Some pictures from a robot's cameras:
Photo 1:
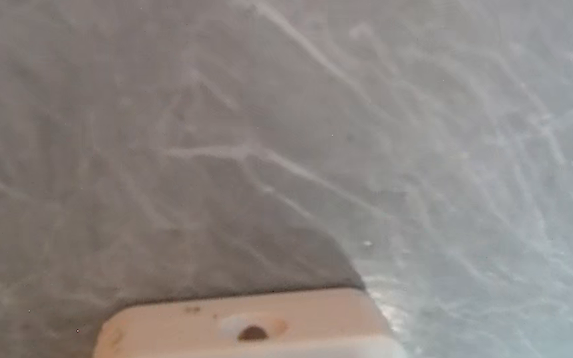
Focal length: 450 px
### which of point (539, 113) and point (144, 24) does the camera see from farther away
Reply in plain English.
Point (539, 113) is farther.

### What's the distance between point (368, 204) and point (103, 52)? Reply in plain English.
About 5.1 cm apart.

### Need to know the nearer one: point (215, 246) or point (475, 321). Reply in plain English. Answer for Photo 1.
It looks like point (215, 246) is nearer.

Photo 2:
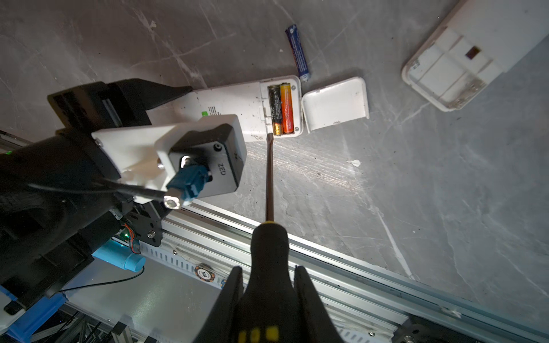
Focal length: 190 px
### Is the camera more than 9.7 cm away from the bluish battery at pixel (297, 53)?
Yes

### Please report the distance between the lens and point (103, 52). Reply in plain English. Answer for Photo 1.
Depth: 6.6 cm.

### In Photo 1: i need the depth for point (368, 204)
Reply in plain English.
It's 8.5 cm away.

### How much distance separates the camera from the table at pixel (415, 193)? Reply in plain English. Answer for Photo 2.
The camera is 20.1 cm from the table at pixel (415, 193).

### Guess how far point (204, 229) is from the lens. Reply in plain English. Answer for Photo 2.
It's about 31.5 cm away.

